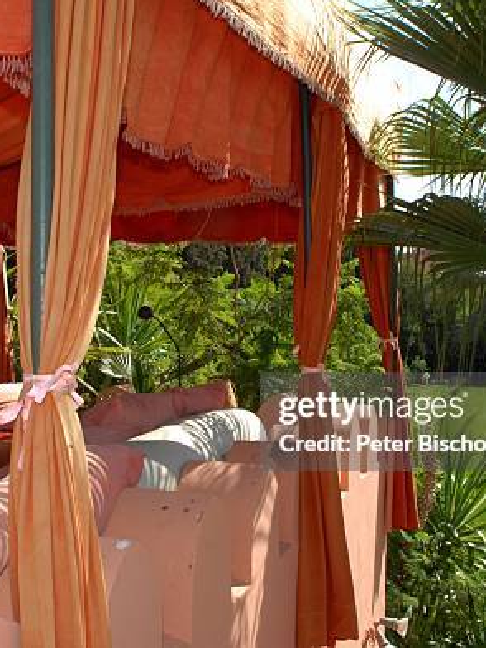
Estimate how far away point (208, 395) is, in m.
4.324
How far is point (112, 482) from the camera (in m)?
2.320
